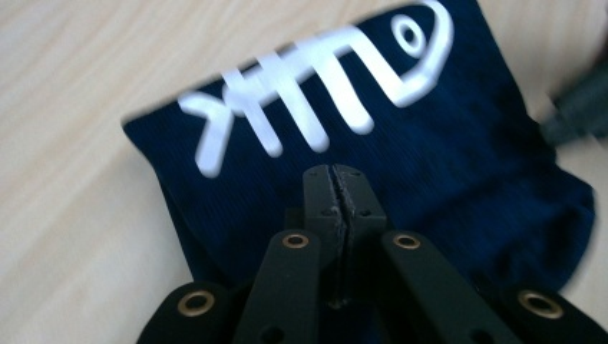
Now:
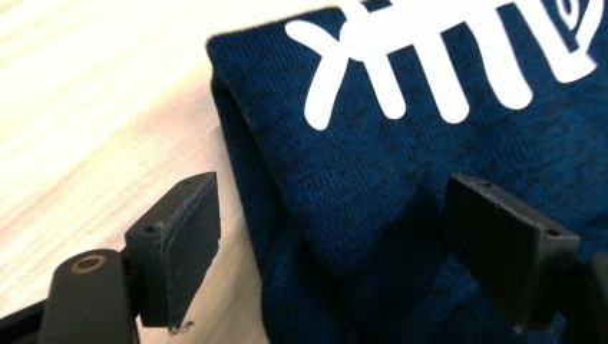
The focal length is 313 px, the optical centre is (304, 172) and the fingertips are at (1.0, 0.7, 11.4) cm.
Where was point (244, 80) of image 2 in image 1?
[150, 152]
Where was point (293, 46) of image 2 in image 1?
[185, 116]
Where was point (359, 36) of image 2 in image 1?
[238, 95]
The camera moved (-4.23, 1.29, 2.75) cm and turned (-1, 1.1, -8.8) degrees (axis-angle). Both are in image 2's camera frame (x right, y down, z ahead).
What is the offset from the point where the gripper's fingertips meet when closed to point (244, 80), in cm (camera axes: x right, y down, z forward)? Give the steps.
Match in image 1: (150, 152)
Lens distortion: small
Without the rotation = (150, 152) rotated by (1, -1.1, 8.8) degrees = (148, 122)
Parallax in x = 148 - 244 = -96 px
Pixels from centre = 148 - 304 = -156 px
Depth = (focal length * move right - pixels from centre * move ahead) / parallax = (313 * (-4.23) - (-156) * 2.75) / (-96) = (-1323.99 - (-429)) / (-96) = -894.99 / (-96) = 9.3 cm
Right of the camera = (x - centre x) * depth / focal length = (244 - 304) * 9.3 / 313 = -1.8 cm
Down from the camera = (y - centre y) * depth / focal length = (80 - 172) * 9.3 / 313 = -2.7 cm
From the fingertips = (right, down, depth) - fingertips = (-1.8, -2.7, 9.3) - (1.0, 0.7, 11.4) = (-2.8, -3.4, -2.1) cm
Between the fingers? no
